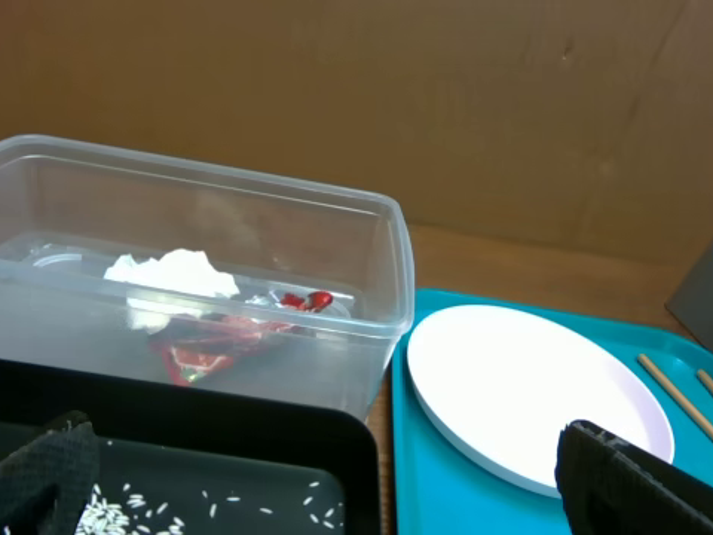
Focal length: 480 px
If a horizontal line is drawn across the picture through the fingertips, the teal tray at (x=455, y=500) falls below it.
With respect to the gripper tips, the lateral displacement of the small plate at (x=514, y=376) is 0.145 metres to the right.
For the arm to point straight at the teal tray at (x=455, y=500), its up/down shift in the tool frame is 0.171 metres down.
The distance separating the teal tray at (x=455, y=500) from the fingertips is 0.222 metres.
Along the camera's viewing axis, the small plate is 0.376 metres out.
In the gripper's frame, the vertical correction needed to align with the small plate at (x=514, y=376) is 0.169 metres down.
